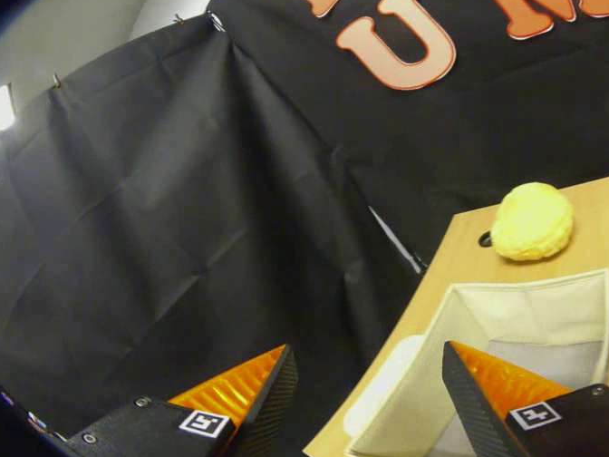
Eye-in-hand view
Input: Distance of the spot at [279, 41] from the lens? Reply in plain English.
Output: The range from the camera to the spot at [279, 41] is 33.5 inches.
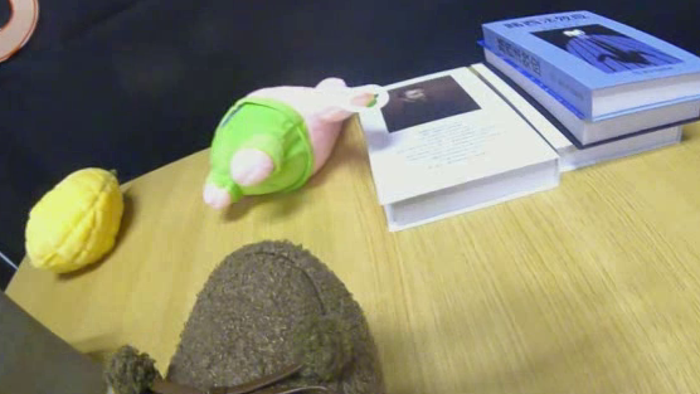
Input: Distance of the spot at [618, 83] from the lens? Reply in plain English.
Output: The range from the camera to the spot at [618, 83] is 11.0 inches.
